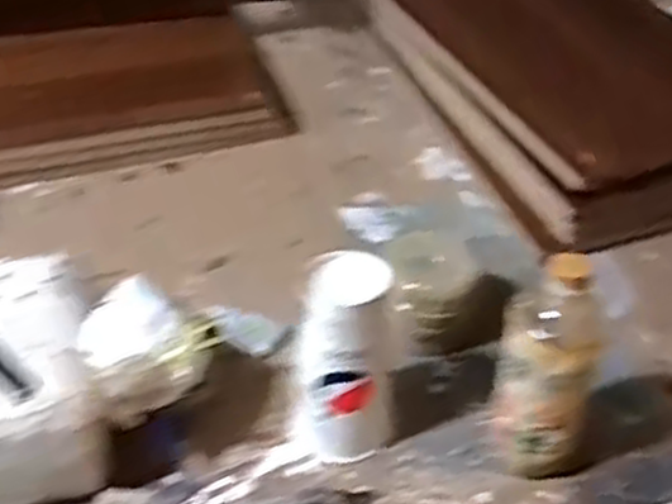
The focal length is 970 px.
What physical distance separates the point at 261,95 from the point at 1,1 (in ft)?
1.342

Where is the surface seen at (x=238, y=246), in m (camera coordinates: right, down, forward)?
(-0.101, -0.006, 1.029)

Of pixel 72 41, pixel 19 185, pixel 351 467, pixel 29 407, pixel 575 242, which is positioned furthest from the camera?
pixel 72 41

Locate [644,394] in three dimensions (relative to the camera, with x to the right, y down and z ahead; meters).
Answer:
(0.273, 0.126, 0.844)

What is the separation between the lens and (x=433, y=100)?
120.3 centimetres

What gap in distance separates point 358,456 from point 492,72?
0.664m

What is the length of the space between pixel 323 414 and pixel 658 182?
538 millimetres

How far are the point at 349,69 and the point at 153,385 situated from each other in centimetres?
66.2

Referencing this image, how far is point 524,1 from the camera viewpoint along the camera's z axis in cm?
128.6

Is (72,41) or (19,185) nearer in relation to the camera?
(19,185)

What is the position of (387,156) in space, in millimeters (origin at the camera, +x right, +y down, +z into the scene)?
(63, -114, 1151)

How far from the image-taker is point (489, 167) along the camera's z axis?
43.21 inches

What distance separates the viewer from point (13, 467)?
74.0cm

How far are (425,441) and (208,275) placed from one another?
0.981 feet

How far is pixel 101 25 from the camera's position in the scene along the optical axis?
136.6 cm

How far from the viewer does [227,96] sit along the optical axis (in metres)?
1.252

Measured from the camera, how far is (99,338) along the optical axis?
78.7 cm

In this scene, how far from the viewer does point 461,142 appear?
114.6cm

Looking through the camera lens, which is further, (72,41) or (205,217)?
(72,41)

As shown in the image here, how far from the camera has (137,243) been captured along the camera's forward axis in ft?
3.359

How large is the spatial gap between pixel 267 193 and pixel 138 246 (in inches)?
6.24

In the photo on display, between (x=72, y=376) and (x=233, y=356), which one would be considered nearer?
(x=72, y=376)

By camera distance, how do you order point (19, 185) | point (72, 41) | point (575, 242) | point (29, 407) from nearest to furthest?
point (29, 407)
point (575, 242)
point (19, 185)
point (72, 41)
